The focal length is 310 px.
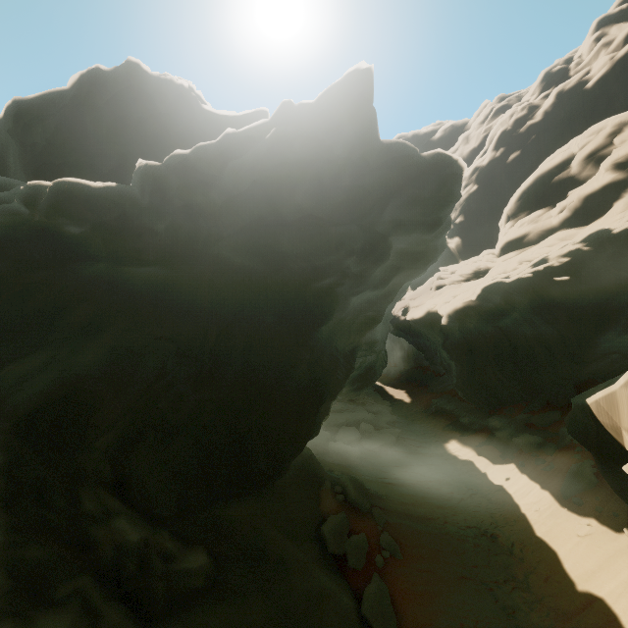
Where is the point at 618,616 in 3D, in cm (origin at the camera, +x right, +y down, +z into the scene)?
(869, 864, 896)

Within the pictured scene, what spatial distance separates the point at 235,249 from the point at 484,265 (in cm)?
2865

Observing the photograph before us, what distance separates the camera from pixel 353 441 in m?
20.3

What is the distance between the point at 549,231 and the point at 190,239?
29.8 meters

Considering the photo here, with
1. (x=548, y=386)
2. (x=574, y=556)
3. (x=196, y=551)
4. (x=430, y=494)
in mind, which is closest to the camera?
(x=196, y=551)

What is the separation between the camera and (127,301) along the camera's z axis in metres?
11.9

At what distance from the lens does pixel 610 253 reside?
15.4 meters

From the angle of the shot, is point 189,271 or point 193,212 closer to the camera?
point 189,271

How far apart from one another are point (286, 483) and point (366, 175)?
12.2 metres

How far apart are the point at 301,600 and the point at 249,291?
9726mm

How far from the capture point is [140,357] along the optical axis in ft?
33.6

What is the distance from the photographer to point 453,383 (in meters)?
30.0

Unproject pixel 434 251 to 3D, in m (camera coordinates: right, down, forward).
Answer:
(5.75, -2.98, 15.01)

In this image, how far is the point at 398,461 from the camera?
1856 centimetres

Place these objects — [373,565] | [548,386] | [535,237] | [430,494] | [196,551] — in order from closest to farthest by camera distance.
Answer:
[196,551] → [373,565] → [430,494] → [548,386] → [535,237]

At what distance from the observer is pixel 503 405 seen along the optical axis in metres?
25.3

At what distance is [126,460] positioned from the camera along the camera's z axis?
1039 cm

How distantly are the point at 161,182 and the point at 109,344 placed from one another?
764 cm

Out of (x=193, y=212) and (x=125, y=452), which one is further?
(x=193, y=212)

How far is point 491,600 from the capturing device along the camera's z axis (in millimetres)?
10250

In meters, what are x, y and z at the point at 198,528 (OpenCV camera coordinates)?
(-3.52, 6.55, 9.59)

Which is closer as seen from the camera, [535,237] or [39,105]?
[535,237]

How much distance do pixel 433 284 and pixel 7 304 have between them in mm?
35325
